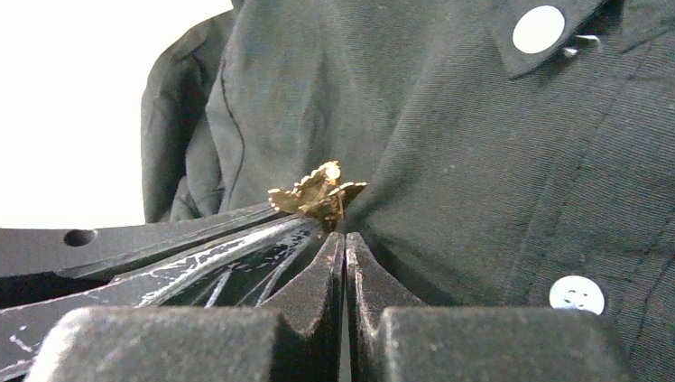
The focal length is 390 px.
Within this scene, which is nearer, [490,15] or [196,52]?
[490,15]

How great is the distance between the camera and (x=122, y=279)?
0.12 meters

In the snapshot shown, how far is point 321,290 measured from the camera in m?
0.09

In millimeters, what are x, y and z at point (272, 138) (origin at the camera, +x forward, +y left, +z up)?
(194, 32, 26)

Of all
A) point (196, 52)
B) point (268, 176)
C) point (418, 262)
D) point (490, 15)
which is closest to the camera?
point (490, 15)

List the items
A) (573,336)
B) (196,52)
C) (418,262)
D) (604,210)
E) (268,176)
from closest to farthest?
(573,336)
(604,210)
(418,262)
(268,176)
(196,52)

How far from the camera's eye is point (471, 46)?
0.11 metres

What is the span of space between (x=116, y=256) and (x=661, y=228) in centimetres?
15.1

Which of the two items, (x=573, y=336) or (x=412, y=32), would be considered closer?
(x=573, y=336)

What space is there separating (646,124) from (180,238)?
0.14 meters

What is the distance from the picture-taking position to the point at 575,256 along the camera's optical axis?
9.0cm

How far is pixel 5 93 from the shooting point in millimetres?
499

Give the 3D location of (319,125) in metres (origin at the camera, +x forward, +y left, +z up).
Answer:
(0.174, 0.008, 0.029)

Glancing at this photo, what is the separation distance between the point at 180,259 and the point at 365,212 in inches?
2.56

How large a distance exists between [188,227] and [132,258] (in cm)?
2.0

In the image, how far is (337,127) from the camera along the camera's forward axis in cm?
16.7

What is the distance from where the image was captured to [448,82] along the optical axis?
11.8 centimetres

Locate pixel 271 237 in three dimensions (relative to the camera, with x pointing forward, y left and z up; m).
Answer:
(0.137, 0.023, -0.016)

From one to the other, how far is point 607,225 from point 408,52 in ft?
0.27

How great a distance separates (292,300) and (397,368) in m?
0.05

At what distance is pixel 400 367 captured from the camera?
1.25 inches

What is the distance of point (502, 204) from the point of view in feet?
0.35

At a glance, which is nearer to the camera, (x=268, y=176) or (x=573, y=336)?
(x=573, y=336)
